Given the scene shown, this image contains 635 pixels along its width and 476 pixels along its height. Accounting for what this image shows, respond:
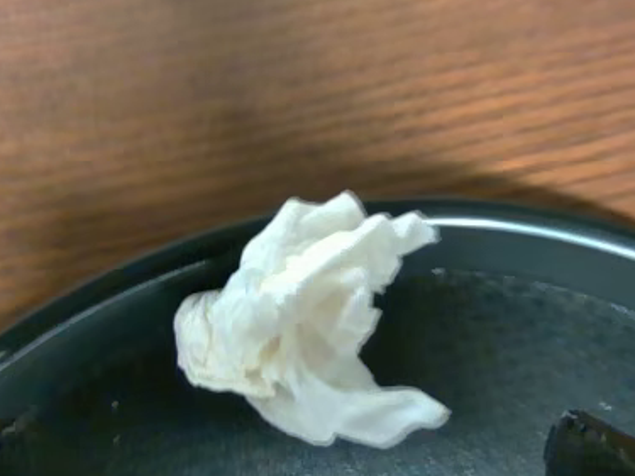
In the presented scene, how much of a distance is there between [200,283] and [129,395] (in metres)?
0.037

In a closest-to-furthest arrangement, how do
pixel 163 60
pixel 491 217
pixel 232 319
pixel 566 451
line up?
pixel 566 451 → pixel 232 319 → pixel 491 217 → pixel 163 60

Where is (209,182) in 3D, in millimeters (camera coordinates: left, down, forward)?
(33, -17, 165)

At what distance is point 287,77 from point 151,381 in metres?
0.101

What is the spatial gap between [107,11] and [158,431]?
0.131m

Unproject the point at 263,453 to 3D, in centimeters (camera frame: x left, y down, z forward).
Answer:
(1.4, 5.7, 14.4)

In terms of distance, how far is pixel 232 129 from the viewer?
0.169 m

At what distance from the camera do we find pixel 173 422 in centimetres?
14.3

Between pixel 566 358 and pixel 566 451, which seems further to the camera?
pixel 566 358

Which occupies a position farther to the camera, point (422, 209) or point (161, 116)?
point (161, 116)

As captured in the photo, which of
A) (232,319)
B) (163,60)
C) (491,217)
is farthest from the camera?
(163,60)

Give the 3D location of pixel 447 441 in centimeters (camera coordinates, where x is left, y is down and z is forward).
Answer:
(-3.5, 5.5, 14.9)

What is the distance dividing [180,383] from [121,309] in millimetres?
27

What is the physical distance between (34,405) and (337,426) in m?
0.079

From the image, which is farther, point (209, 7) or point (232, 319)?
point (209, 7)

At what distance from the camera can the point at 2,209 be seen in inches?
6.14

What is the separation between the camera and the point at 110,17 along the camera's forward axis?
174mm

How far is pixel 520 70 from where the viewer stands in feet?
0.605

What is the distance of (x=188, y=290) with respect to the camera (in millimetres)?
140

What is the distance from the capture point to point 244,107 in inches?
6.75

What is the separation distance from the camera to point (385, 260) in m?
0.129

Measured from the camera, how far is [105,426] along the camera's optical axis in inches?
5.57

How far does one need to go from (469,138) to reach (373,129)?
3.1 cm
